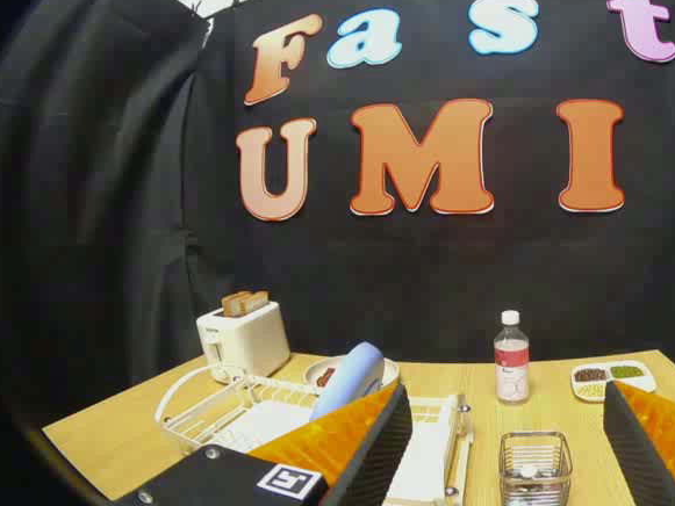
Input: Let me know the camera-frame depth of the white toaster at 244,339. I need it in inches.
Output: 29.3 in or so.
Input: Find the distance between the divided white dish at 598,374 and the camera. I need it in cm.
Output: 55.3 cm.
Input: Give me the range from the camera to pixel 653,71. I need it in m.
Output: Roughly 0.568 m.
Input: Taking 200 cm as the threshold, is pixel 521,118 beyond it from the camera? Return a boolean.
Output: false
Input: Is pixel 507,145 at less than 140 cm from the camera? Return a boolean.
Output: true
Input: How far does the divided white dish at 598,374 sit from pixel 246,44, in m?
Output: It comes to 1.450 m.
